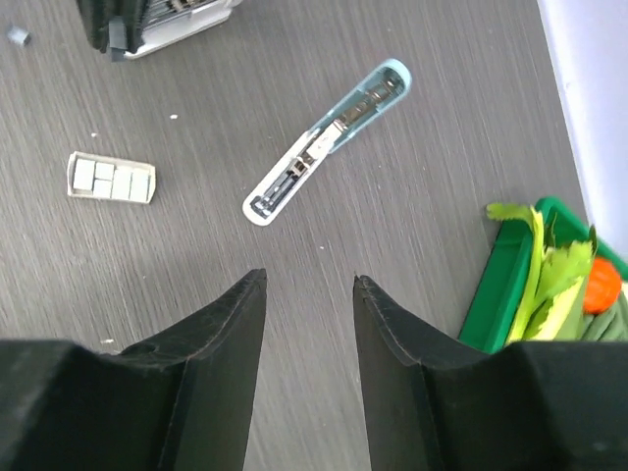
The picture puts the point at 150,248 at a depth of 12 in.
In this image, the depth of the point at 298,312 is roughly 14 in.
The actual distance between the point at 467,46 and the point at 150,248 is close to 17 in.
Comparing the point at 201,214 and the point at 467,46, the more distant object is the point at 467,46.
